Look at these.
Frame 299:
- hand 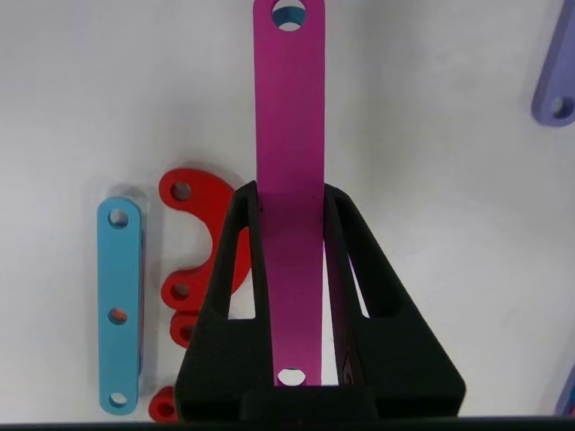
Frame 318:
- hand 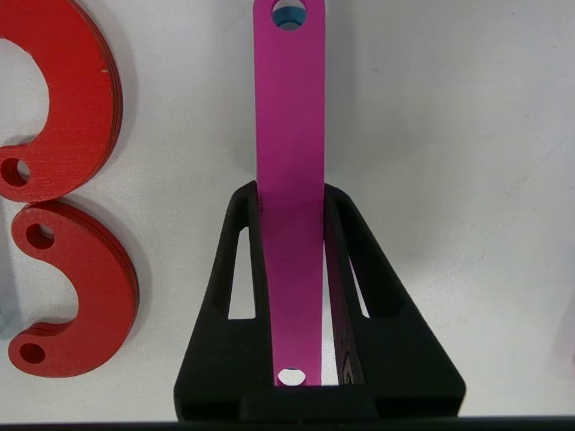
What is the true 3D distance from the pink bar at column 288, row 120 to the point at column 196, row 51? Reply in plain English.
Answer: I get 4.1cm.
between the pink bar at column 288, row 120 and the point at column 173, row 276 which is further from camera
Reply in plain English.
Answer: The more distant is the point at column 173, row 276.
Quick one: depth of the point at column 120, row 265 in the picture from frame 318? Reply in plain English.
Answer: 13.3cm, roughly.
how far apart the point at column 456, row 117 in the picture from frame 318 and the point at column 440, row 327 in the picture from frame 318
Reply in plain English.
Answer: My estimate is 8.1cm.
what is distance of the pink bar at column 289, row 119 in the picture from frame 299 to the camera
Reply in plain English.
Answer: It's 11.3cm away.
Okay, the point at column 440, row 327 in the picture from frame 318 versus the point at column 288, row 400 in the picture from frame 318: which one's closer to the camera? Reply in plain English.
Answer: The point at column 288, row 400 in the picture from frame 318 is closer.
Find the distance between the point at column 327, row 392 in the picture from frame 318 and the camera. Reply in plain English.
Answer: Somewhere near 6.2cm.
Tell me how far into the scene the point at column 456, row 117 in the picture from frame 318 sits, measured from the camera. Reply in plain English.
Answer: About 12.9cm from the camera.
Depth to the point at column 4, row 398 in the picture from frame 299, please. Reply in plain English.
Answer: The depth is 20.7cm.
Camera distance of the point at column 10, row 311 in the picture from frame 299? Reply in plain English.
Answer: Estimated at 19.4cm.
